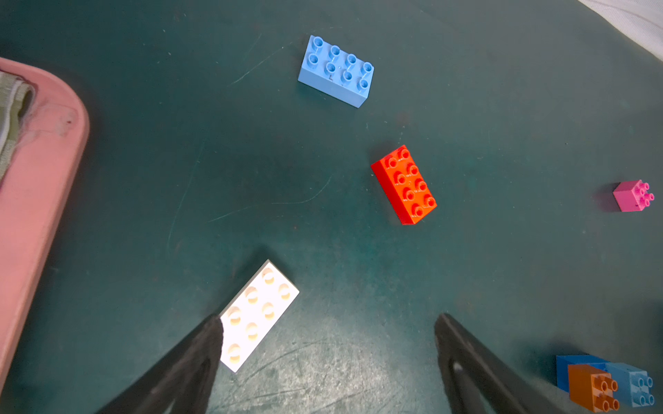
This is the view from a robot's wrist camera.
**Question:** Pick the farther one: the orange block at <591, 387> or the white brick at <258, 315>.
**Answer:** the orange block

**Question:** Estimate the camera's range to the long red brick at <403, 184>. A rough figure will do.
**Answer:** 21 cm

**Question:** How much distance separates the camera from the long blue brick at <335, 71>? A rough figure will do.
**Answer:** 20 cm

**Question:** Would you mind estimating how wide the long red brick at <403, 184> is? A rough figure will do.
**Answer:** 4 cm

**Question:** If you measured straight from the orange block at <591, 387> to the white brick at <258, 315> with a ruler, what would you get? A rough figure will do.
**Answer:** 32 cm

